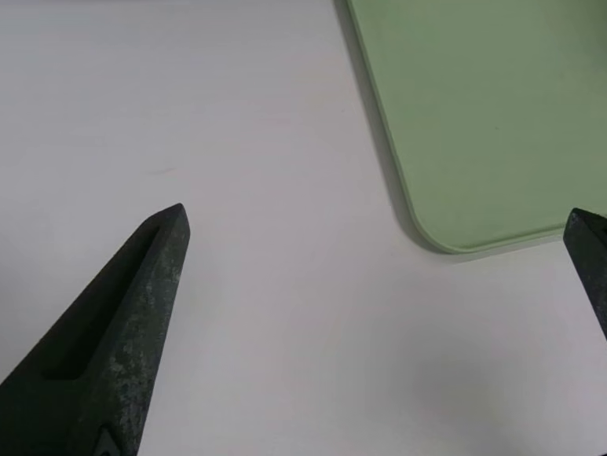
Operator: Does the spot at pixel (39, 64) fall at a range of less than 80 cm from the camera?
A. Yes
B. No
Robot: A
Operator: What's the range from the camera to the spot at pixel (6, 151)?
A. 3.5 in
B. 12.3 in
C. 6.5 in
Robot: B
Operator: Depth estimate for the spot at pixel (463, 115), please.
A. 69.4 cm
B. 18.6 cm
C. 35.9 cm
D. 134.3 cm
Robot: C
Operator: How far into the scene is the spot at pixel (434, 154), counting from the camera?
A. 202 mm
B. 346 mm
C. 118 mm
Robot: B
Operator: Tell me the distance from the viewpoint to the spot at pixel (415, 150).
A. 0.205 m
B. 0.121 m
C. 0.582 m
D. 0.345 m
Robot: D
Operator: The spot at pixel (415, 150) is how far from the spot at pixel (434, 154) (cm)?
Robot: 1.4 cm.
